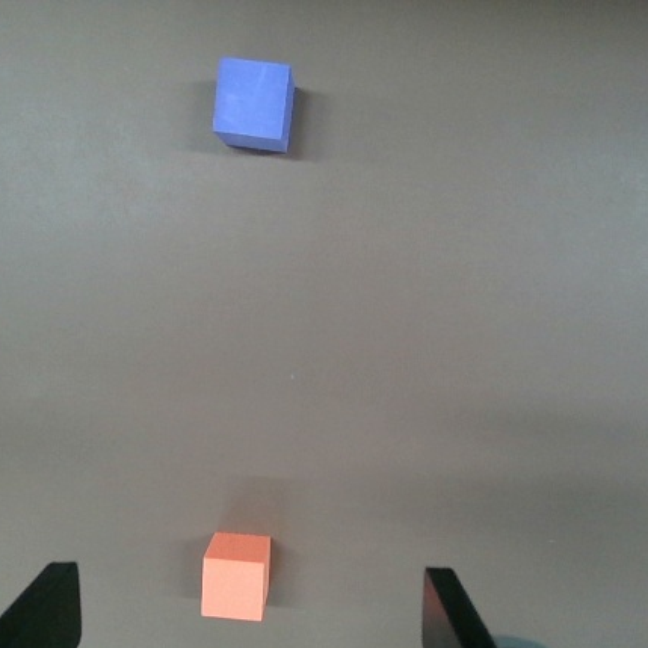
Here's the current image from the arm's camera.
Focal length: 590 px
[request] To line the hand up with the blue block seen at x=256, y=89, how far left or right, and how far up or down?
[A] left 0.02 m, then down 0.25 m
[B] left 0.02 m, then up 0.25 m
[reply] B
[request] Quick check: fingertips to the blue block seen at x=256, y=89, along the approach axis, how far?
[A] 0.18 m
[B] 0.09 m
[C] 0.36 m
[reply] C
